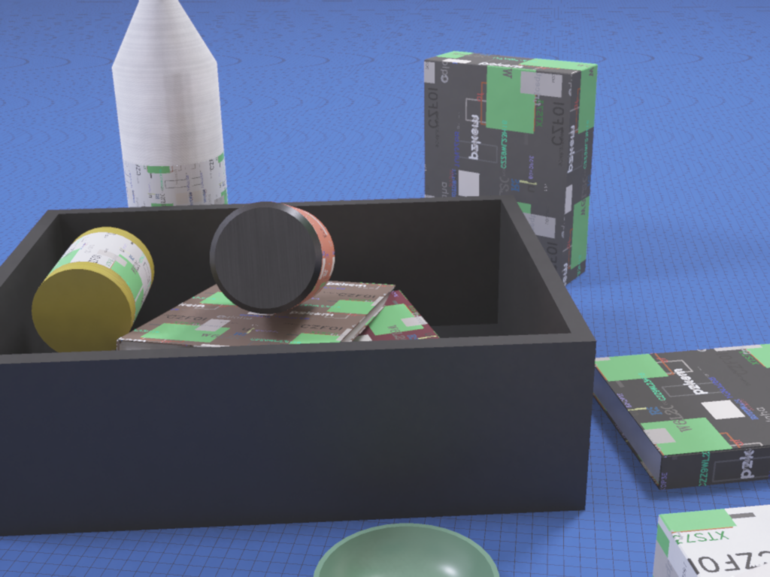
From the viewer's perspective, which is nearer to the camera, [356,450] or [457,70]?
[356,450]

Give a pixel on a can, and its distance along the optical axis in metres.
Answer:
(271,257), 0.661 metres

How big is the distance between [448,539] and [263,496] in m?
0.123

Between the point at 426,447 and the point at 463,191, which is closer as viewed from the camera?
the point at 426,447

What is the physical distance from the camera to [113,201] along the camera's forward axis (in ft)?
4.251

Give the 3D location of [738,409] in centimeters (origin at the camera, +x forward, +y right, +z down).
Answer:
(71.7, 24.9, 8.6)

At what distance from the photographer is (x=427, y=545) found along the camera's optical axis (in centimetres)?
59.7

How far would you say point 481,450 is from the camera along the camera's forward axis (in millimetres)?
632

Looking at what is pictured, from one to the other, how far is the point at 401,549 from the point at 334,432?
0.265 ft

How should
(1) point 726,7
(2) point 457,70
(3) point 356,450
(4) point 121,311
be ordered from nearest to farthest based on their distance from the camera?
1. (3) point 356,450
2. (4) point 121,311
3. (2) point 457,70
4. (1) point 726,7

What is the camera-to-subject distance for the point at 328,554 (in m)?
0.576

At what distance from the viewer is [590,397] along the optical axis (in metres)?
0.622

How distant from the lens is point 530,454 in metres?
0.635

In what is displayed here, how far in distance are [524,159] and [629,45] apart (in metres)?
1.524

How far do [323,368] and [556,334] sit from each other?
142 mm

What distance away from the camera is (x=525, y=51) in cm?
231.4

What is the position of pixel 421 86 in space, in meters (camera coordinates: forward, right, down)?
(1.954, 0.070, -0.388)

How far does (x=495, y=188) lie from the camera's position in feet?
3.290
